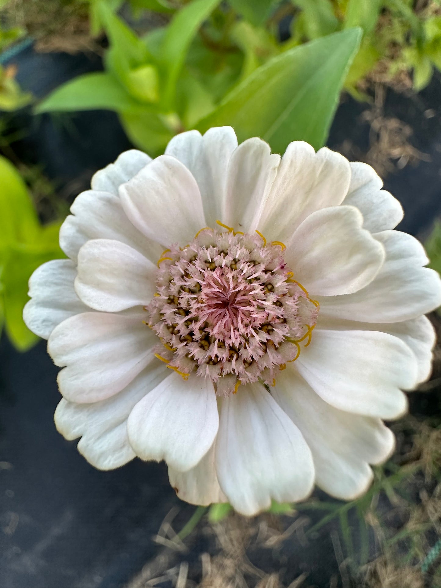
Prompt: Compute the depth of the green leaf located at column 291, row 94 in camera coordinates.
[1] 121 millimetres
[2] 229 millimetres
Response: [1] 121 millimetres

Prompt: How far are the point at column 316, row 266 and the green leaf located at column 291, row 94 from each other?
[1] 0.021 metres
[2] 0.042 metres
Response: [2] 0.042 metres

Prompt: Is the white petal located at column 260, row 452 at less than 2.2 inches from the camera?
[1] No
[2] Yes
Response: [1] No

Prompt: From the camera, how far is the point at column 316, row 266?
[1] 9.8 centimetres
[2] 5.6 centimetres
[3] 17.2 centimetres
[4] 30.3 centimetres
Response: [1] 9.8 centimetres

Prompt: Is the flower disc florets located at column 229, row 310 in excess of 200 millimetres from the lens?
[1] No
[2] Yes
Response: [1] No

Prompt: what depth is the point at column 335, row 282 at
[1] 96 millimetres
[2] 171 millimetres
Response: [1] 96 millimetres

